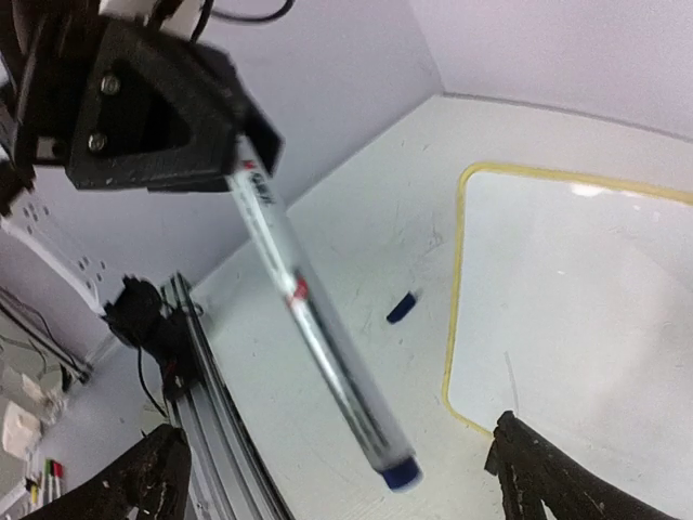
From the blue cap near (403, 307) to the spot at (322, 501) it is 23.0 cm.
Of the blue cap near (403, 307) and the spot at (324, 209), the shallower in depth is the blue cap near (403, 307).
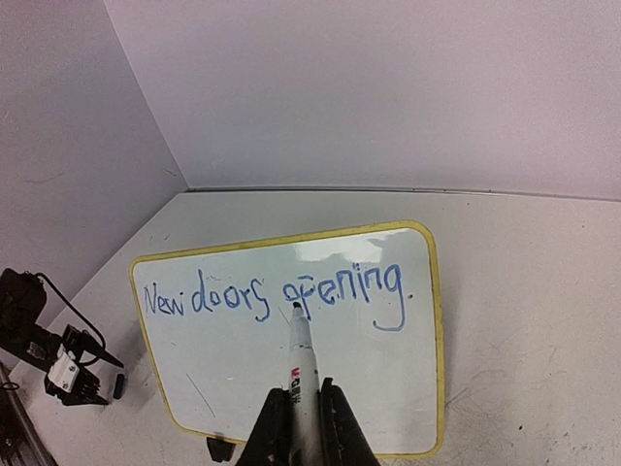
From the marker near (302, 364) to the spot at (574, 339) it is 37.3 cm.
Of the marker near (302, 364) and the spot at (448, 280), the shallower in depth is the marker near (302, 364).
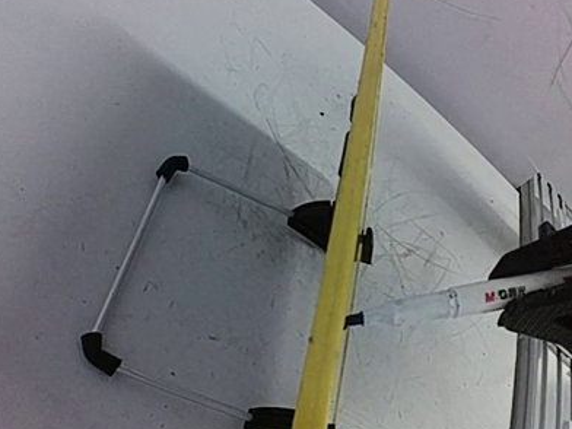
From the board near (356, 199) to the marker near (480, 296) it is 6.3 cm.
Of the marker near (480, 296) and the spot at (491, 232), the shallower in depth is the marker near (480, 296).
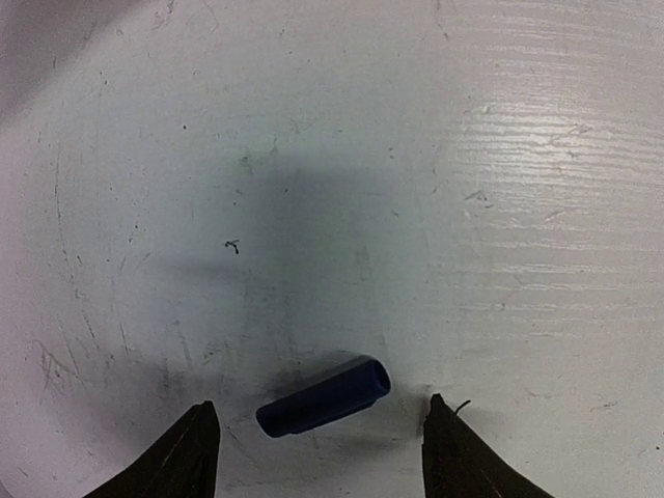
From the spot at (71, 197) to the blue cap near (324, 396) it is 12.9 cm.
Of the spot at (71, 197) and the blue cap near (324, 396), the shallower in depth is the blue cap near (324, 396).
